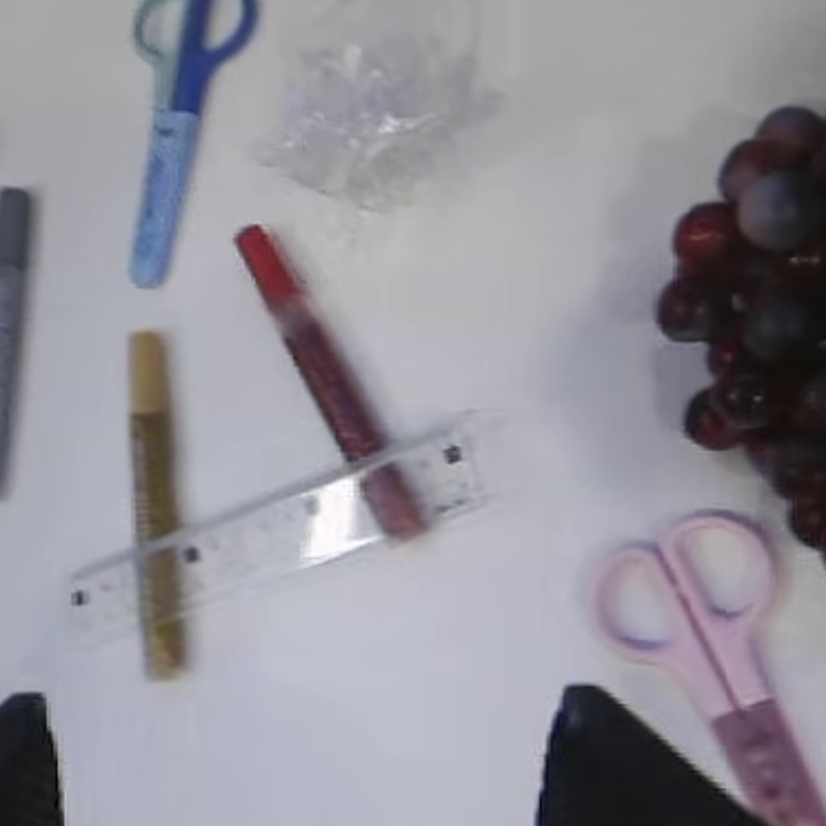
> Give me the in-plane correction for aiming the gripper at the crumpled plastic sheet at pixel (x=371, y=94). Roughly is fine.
Right by 34 mm, up by 41 mm
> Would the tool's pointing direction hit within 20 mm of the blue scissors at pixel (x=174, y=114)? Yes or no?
No
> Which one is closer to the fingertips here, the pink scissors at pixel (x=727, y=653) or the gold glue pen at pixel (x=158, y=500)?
The pink scissors
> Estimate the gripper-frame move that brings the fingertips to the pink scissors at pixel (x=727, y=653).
Right by 123 mm, down by 93 mm, forward by 155 mm
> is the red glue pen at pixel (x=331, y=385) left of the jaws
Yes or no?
No
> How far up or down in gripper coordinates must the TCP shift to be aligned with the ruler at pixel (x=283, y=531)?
Down by 93 mm
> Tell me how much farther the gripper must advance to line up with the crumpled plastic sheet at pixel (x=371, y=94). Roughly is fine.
Approx. 308 mm
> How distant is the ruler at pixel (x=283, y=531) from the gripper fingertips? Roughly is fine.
Approx. 251 mm
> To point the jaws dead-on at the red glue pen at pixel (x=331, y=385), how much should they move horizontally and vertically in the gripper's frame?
Right by 17 mm, down by 45 mm
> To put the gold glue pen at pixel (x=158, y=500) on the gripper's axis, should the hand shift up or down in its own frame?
Down
